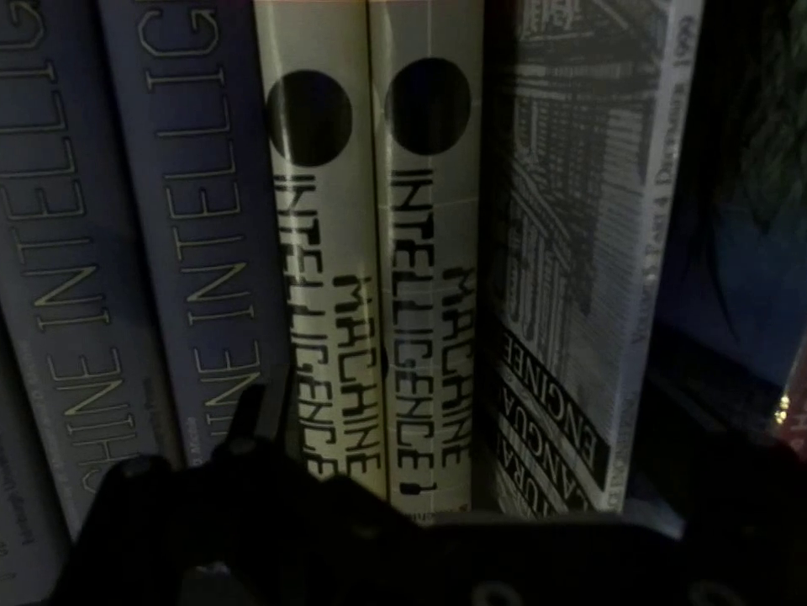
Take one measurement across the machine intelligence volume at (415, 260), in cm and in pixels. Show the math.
Physical size ≈ 2.8 cm
Edge pixels: (380, 260), (476, 260)
Size in pixels = 476 − 380 = 96 px
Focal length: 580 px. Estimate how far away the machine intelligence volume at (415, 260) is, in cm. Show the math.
Distance from the camera = focal length × physical size ÷ size in pixels = 580 × 2.8 ÷ 96 = 16.9 cm
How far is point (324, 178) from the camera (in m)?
0.15
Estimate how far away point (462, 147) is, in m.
0.15
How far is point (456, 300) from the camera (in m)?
0.17
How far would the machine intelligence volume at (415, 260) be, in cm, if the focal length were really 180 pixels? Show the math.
Distance from the camera = focal length × physical size ÷ size in pixels = 180 × 2.8 ÷ 96 = 5.2 cm
